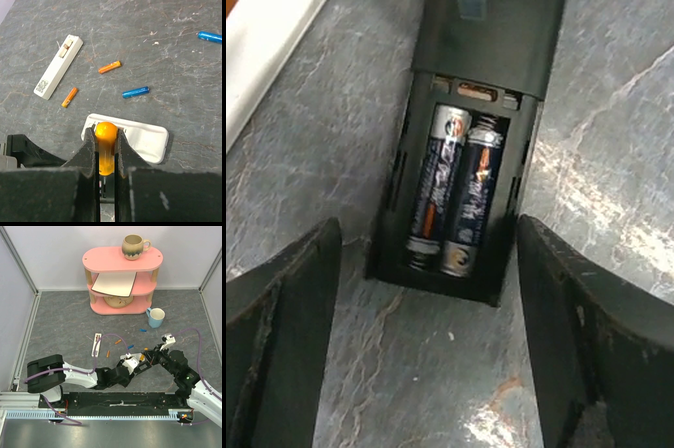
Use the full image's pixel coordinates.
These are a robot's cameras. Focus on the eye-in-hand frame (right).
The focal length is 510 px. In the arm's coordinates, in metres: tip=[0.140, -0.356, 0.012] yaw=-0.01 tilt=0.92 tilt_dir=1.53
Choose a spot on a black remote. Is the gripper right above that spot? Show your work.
Black remote: at (487, 23)
Spot straight below the gripper: (427, 234)
Error right in the picture ~ 0.016 m
Error up in the picture ~ 0.058 m
Picture right, in the arm's axes = (cos(yaw), sin(yaw)) = (cos(-0.01), sin(-0.01)) = (1.000, -0.010)
Picture up, in the arm's axes = (-sin(yaw), cos(yaw)) = (0.010, 1.000)
Move = error right * picture right + error up * picture up = 0.016 * (1.000, -0.010) + 0.058 * (0.010, 1.000) = (0.017, 0.058) m
Goal = tip + move = (0.140, -0.356) + (0.017, 0.058) = (0.157, -0.298) m
Distance to move = sqrt(0.017**2 + 0.058**2) = 0.060 m
Lined up (within 0.02 m)? 0.060 >= 0.02, so no
